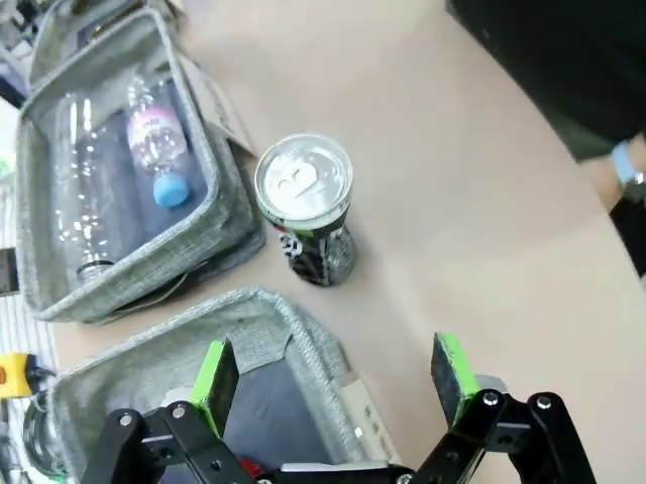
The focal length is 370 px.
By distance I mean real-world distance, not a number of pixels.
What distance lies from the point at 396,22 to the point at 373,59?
80mm

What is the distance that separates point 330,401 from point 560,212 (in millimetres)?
273

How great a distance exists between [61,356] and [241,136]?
0.309m

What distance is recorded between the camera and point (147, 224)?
1.105 feet

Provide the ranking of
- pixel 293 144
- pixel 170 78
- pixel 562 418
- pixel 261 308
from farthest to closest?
1. pixel 170 78
2. pixel 261 308
3. pixel 293 144
4. pixel 562 418

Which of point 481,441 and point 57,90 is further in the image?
point 57,90

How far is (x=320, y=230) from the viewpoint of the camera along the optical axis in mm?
195

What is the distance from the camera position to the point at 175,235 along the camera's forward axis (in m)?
0.231

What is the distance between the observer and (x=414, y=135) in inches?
13.42

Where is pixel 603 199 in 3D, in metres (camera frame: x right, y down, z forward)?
(0.290, -0.052, 0.299)

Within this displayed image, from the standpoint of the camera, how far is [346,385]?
0.728 ft

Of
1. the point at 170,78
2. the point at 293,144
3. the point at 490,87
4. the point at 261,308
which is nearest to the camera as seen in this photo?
the point at 293,144

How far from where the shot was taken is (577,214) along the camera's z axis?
295 mm

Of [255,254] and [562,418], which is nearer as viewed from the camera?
[562,418]

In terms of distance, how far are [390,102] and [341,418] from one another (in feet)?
0.997

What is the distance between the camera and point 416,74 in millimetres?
365

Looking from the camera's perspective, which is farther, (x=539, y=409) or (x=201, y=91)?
(x=201, y=91)

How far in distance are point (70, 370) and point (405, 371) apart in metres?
0.261

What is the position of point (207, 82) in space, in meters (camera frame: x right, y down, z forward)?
(-0.122, -0.176, 0.344)

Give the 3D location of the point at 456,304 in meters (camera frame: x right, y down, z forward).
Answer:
(0.110, 0.045, 0.287)

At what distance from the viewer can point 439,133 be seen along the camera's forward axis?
1.109ft

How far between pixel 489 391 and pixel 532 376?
0.210 metres

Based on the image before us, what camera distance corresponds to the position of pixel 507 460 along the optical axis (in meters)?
0.239
